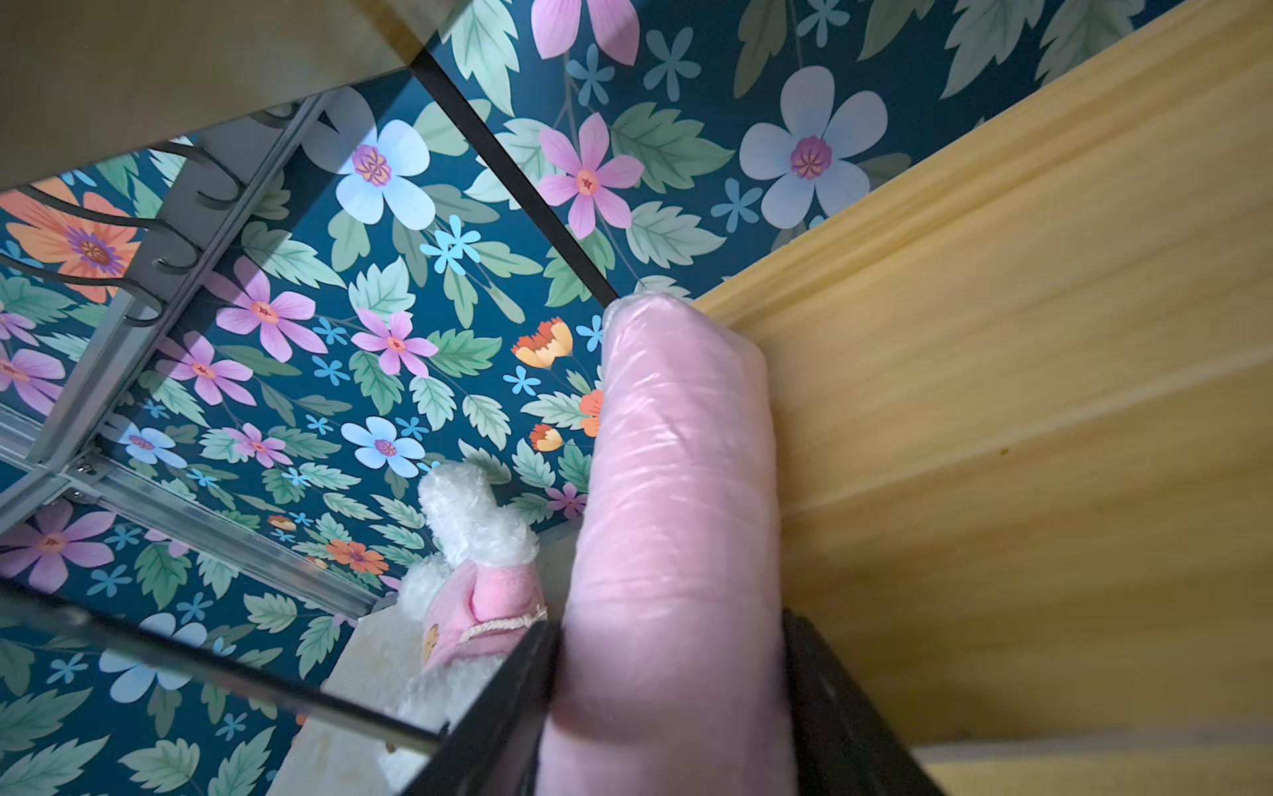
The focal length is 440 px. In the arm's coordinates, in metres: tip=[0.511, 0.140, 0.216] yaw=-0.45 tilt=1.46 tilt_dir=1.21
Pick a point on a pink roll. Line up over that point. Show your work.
Pink roll: at (669, 717)
Going straight down, the gripper lands at: (680, 645)
Error right in the picture ≈ 0.003 m
Error up in the picture ≈ -0.016 m
Picture right, in the arm's axes = (cos(yaw), sin(yaw)) = (cos(-0.45), sin(-0.45)) = (0.900, -0.435)
Picture up, in the arm's axes = (-sin(yaw), cos(yaw)) = (0.435, 0.900)
Move = error right × picture right + error up × picture up = 0.003 × (0.900, -0.435) + (-0.016) × (0.435, 0.900) = (-0.004, -0.016) m
Goal = tip + move = (0.511, 0.140) + (-0.004, -0.016) = (0.507, 0.124) m
Length of the move = √((-0.004)² + (-0.016)²) = 0.016 m
Lined up before the move (within 0.02 m)? 0.016 < 0.02, so yes
